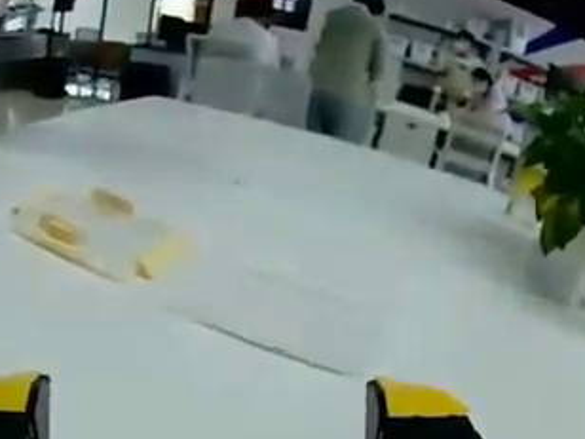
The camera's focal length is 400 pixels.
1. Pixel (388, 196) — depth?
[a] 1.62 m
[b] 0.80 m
b
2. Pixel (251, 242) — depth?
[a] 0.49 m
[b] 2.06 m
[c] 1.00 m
a
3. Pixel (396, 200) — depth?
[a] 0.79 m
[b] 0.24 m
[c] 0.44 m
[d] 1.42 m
a
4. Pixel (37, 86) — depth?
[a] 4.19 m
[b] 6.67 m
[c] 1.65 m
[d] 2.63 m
a
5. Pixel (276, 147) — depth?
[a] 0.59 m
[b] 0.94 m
b
